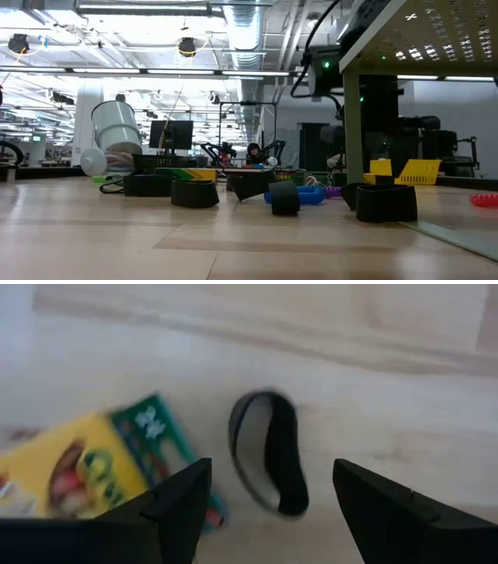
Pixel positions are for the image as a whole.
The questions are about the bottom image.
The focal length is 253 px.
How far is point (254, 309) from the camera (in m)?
0.118
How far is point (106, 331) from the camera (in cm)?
10.9
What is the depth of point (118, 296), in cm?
10.8
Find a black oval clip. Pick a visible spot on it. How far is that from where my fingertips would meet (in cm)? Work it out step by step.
Where the fingertips would meet: at (273, 468), depth ≈ 10.9 cm
Black oval clip: at (268, 451), depth ≈ 12.4 cm
Ahead = object depth − fingertip depth = 12.4 − 10.9 = 1.5 cm
Right of the fingertips ≈ -0.1 cm
Down from the fingertips ≈ -0.5 cm
Total distance = √(ahead² + right² + down²) = √(1.5² + (-0.1)² + (-0.5)²) = 1.6 cm
